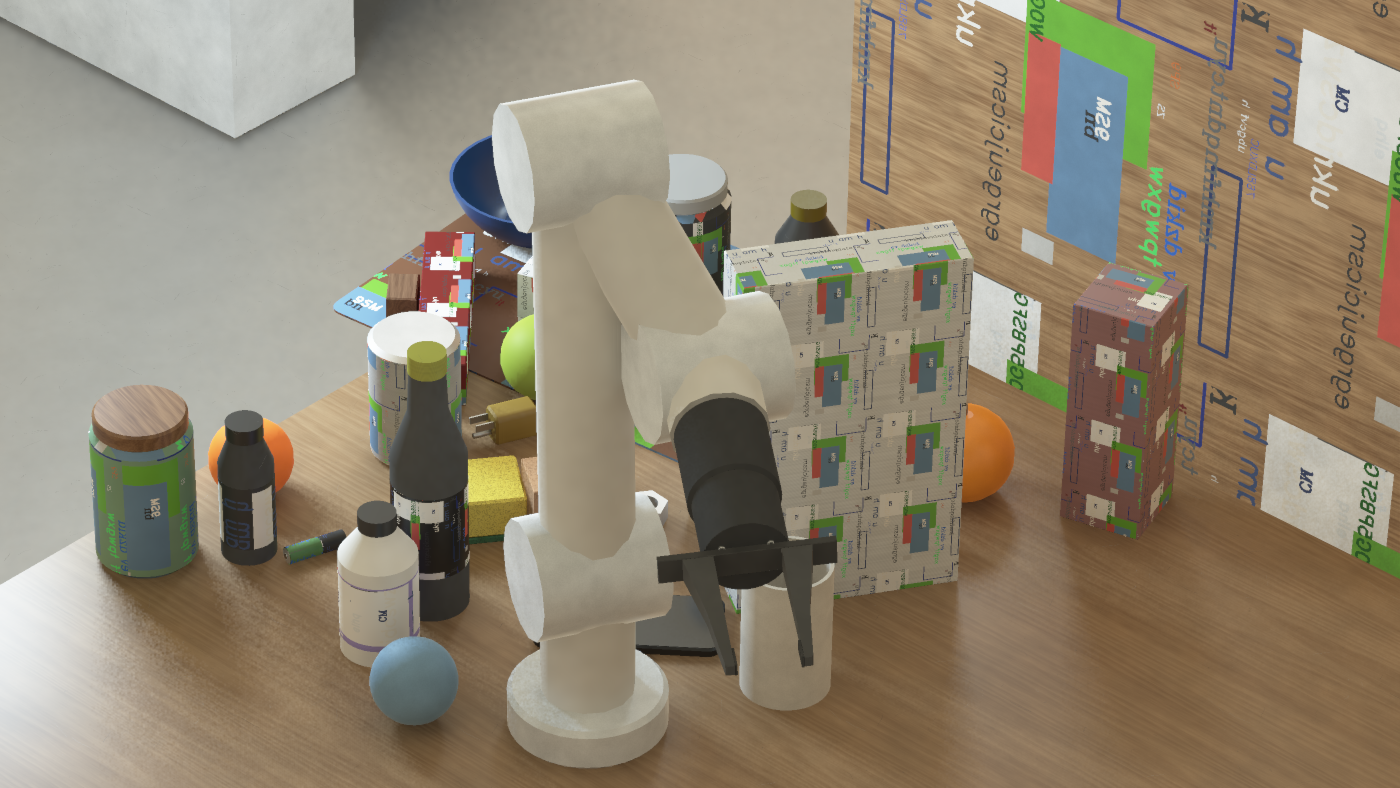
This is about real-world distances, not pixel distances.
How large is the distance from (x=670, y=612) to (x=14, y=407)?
1.534 m

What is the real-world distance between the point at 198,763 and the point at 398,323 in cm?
46.1

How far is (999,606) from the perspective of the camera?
4188 millimetres

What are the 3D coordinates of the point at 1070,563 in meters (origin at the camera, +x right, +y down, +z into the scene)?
(0.291, 0.133, 4.236)

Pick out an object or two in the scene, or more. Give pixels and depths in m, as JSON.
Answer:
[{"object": "mug", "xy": [777, 643], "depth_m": 4.041}, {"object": "bottle", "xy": [246, 491], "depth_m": 4.178}]

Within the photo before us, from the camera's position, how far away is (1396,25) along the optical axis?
4.362 metres

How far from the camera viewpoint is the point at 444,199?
586.7 cm

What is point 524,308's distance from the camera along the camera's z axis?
445.5cm

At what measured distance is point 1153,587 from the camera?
4.211 meters

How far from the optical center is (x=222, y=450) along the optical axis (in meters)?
4.179

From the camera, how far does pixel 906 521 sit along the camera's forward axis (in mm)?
4167

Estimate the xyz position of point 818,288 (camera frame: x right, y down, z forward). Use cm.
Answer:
(8.8, -7.9, 402.1)

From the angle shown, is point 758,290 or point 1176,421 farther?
point 1176,421

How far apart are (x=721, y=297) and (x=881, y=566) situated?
43.3 centimetres

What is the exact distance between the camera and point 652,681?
404.5 centimetres

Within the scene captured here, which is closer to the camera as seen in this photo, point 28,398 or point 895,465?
point 895,465

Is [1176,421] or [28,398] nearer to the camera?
[1176,421]

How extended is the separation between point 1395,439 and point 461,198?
81.6cm
